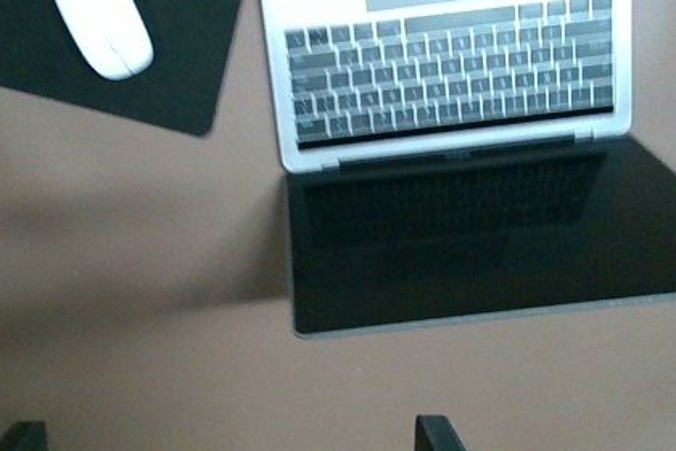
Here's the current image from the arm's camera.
The hand-frame displacement from the fingertips to the silver laptop @ (446, 20) is 15.2 centimeters to the right, 17.7 centimeters up and 36.7 centimeters forward.
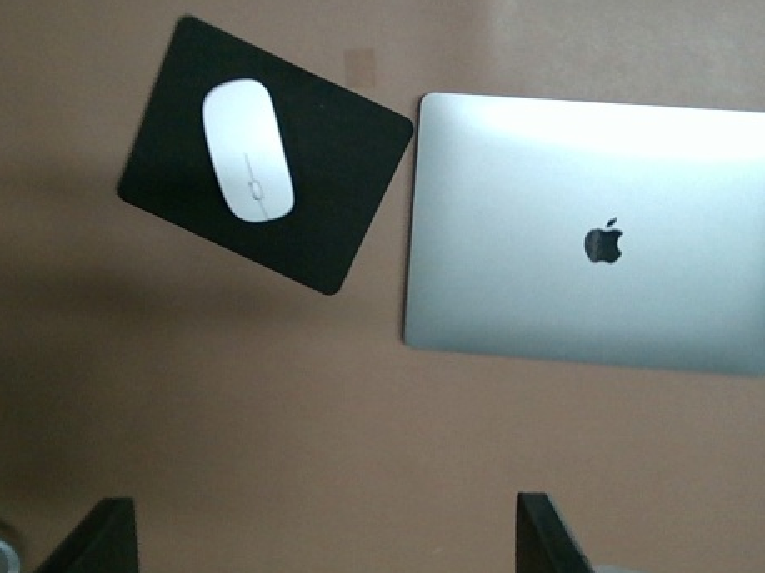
The hand-frame displacement from the fingertips to the silver laptop @ (589, 232) is 18.3 centimeters to the right, 5.8 centimeters up and 35.3 centimeters forward.
